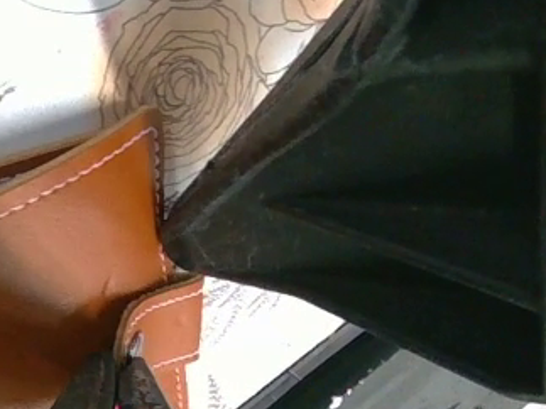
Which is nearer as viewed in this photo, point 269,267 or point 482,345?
point 482,345

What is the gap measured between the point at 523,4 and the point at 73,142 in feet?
0.269

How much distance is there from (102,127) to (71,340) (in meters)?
0.042

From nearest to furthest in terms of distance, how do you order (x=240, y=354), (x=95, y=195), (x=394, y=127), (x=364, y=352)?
1. (x=394, y=127)
2. (x=95, y=195)
3. (x=240, y=354)
4. (x=364, y=352)

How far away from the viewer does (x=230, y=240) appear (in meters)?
0.142

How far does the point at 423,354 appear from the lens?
13.0cm

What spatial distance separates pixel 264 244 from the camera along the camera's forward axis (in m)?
0.140

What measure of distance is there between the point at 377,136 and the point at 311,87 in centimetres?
1.2

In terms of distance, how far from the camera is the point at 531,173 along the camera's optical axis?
0.351ft

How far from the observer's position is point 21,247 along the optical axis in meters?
0.120

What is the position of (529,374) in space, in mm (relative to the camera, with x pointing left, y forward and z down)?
(-39, 119, 27)

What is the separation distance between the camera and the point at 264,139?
120 mm

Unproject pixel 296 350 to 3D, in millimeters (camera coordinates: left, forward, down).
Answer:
(-7, 223, 44)

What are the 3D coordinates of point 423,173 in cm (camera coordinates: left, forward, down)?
(-2.1, 11.4, -0.4)

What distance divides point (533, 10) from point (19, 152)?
0.086 meters

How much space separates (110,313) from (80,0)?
6.0 cm

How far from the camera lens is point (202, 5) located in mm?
144

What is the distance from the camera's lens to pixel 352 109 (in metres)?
0.103

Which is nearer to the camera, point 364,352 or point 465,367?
point 465,367

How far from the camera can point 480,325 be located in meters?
0.124

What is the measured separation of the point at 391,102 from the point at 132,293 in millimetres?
70

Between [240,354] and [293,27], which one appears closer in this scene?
[293,27]

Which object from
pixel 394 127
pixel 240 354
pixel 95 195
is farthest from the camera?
pixel 240 354
